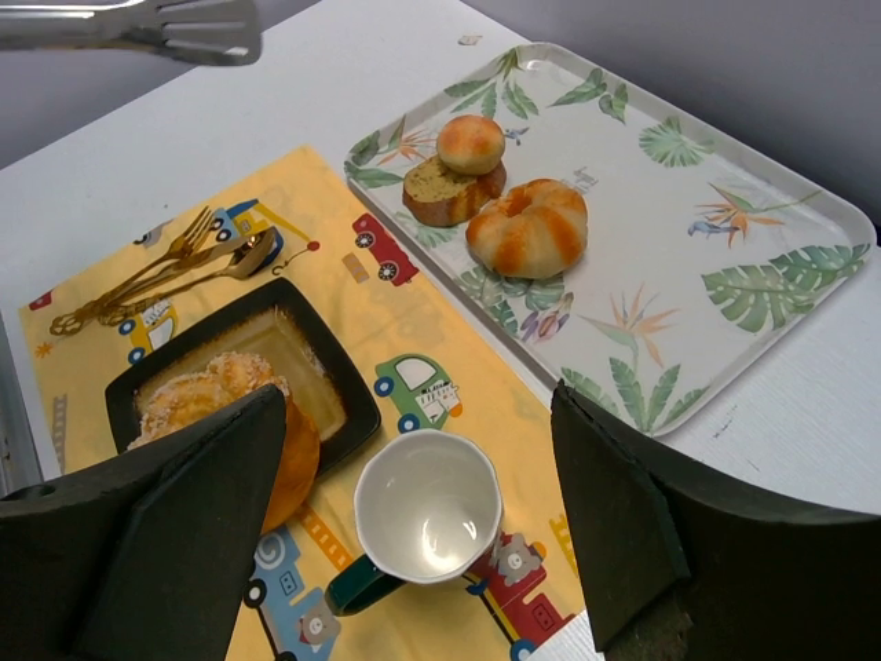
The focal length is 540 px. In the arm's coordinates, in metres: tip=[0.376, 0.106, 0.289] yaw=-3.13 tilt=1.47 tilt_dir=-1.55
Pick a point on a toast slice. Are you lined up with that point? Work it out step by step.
Toast slice: pixel (442, 196)
Spot straight below the gripper: (481, 572)
Offset right in the image ~ -0.024 m
Offset up in the image ~ 0.335 m
Image right, in the arm's axes = (cos(yaw), sin(yaw)) = (cos(-3.13), sin(-3.13)) = (-1.000, -0.012)
Image up, in the arm's axes = (-sin(yaw), cos(yaw)) = (0.012, -1.000)
Move = offset right * image right + offset up * image up = -0.024 * (-1.000, -0.012) + 0.335 * (0.012, -1.000) = (0.028, -0.335) m
New position = tip + move = (0.376, 0.106) + (0.028, -0.335) = (0.404, -0.229) m
Distance to move = sqrt(0.028**2 + (-0.335)**2) = 0.336 m
Lined up (within 0.02 m)? 0.336 >= 0.02, so no
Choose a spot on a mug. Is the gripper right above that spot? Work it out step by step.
Mug: pixel (430, 508)
Spot straight below the gripper: (481, 572)
Offset right in the image ~ -0.027 m
Offset up in the image ~ 0.026 m
Image right, in the arm's axes = (cos(yaw), sin(yaw)) = (cos(-3.13), sin(-3.13)) = (-1.000, -0.012)
Image up, in the arm's axes = (-sin(yaw), cos(yaw)) = (0.012, -1.000)
Move = offset right * image right + offset up * image up = -0.027 * (-1.000, -0.012) + 0.026 * (0.012, -1.000) = (0.027, -0.026) m
New position = tip + move = (0.376, 0.106) + (0.027, -0.026) = (0.403, 0.080) m
Distance to move = sqrt(0.027**2 + (-0.026)**2) = 0.037 m
Lined up (within 0.02 m)? 0.037 >= 0.02, so no
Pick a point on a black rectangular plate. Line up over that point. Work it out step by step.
Black rectangular plate: pixel (280, 295)
Spot straight below the gripper: (481, 572)
Offset right in the image ~ -0.178 m
Offset up in the image ~ 0.239 m
Image right, in the arm's axes = (cos(yaw), sin(yaw)) = (cos(-3.13), sin(-3.13)) = (-1.000, -0.012)
Image up, in the arm's axes = (-sin(yaw), cos(yaw)) = (0.012, -1.000)
Move = offset right * image right + offset up * image up = -0.178 * (-1.000, -0.012) + 0.239 * (0.012, -1.000) = (0.181, -0.237) m
New position = tip + move = (0.376, 0.106) + (0.181, -0.237) = (0.557, -0.131) m
Distance to move = sqrt(0.181**2 + (-0.237)**2) = 0.298 m
Lined up already (within 0.02 m)? 0.298 >= 0.02, so no
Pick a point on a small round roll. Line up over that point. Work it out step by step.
Small round roll: pixel (472, 138)
Spot straight below the gripper: (481, 572)
Offset right in the image ~ 0.009 m
Offset up in the image ~ 0.367 m
Image right, in the arm's axes = (cos(yaw), sin(yaw)) = (cos(-3.13), sin(-3.13)) = (-1.000, -0.012)
Image up, in the arm's axes = (-sin(yaw), cos(yaw)) = (0.012, -1.000)
Move = offset right * image right + offset up * image up = 0.009 * (-1.000, -0.012) + 0.367 * (0.012, -1.000) = (-0.005, -0.367) m
New position = tip + move = (0.376, 0.106) + (-0.005, -0.367) = (0.371, -0.261) m
Distance to move = sqrt((-0.005)**2 + (-0.367)**2) = 0.367 m
Lined up already (within 0.02 m)? 0.367 >= 0.02, so no
